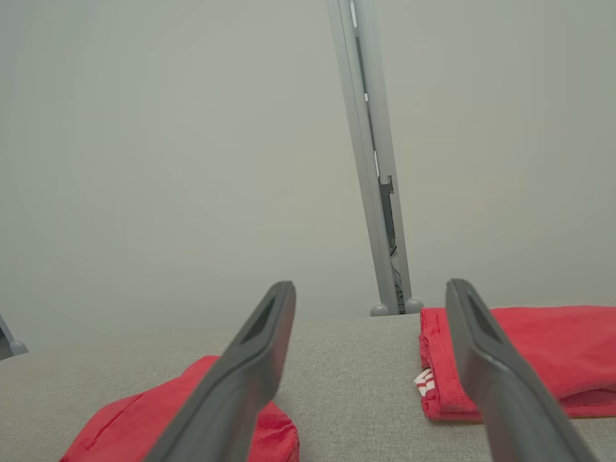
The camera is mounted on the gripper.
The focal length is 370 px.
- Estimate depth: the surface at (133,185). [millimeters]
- Its depth is about 832mm.
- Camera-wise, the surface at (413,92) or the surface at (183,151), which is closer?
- Should be the surface at (413,92).
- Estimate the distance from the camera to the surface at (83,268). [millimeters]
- About 930mm from the camera.
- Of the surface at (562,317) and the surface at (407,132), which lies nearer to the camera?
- I'd say the surface at (562,317).
